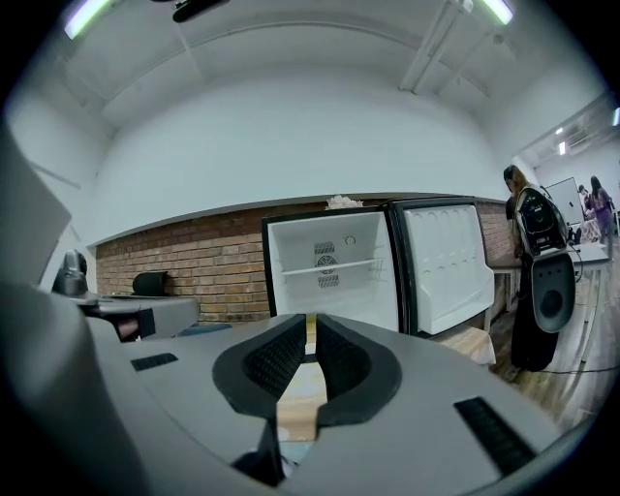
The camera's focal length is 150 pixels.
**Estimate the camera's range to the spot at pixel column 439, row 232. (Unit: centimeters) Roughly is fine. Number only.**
40

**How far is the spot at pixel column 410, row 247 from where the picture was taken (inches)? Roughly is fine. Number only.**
16

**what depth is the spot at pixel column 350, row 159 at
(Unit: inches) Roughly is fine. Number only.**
34

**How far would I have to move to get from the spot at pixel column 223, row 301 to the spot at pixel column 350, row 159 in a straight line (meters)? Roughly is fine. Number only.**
1.23

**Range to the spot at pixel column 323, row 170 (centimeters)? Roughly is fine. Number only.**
83

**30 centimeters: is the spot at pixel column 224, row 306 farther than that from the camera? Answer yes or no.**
Yes.

